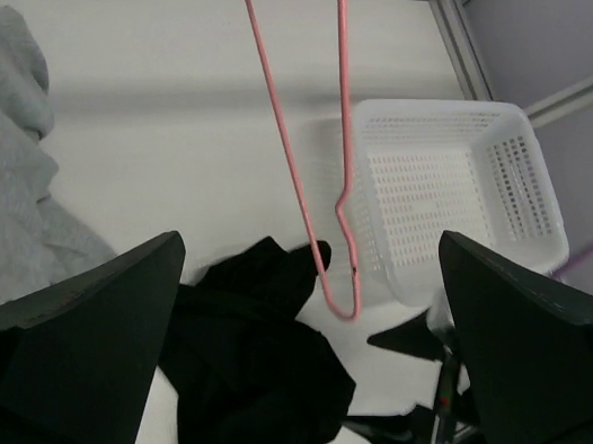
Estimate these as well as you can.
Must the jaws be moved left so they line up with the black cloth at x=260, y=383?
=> yes
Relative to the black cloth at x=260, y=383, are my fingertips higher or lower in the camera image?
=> higher
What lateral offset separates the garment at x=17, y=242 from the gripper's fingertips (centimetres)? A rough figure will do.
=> left 19 cm
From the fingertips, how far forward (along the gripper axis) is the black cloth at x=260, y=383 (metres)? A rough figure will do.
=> 0.05 m
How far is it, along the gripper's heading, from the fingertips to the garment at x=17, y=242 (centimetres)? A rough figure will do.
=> 7 cm
